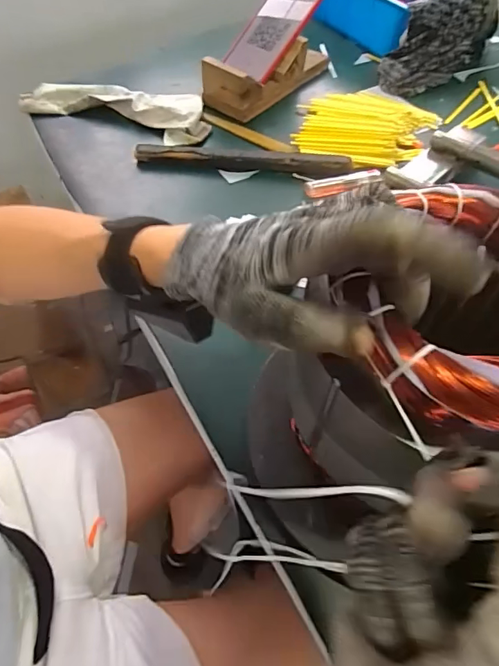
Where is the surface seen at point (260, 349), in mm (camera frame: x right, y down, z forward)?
(5, 9, 413)

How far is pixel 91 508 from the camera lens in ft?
1.69

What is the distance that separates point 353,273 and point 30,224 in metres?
0.23

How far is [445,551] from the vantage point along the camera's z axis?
6.84 inches

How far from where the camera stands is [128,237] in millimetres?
279

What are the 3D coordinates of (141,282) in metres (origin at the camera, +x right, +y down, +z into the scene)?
(-0.071, -0.035, 0.287)

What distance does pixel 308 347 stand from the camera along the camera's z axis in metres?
0.21

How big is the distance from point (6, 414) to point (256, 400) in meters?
0.38

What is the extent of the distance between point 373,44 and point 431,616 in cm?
74.2

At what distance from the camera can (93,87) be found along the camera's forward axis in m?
0.59

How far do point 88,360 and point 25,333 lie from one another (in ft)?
0.49

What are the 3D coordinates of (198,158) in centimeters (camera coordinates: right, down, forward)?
(-6.5, -21.9, 53.3)

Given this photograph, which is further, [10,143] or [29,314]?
[10,143]

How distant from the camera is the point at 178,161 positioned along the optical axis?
1.759ft

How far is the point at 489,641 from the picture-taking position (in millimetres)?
151

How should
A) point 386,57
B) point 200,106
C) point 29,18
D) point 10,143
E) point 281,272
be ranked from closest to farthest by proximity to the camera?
point 281,272 < point 200,106 < point 386,57 < point 29,18 < point 10,143

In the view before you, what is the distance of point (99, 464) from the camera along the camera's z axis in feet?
1.77

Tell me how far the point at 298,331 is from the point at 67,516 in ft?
1.36

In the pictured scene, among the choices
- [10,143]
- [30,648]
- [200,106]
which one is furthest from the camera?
[10,143]

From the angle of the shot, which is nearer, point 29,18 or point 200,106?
point 200,106

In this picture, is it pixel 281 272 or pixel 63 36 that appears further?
pixel 63 36

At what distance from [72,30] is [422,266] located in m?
1.01

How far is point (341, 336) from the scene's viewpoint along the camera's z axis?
20.3cm
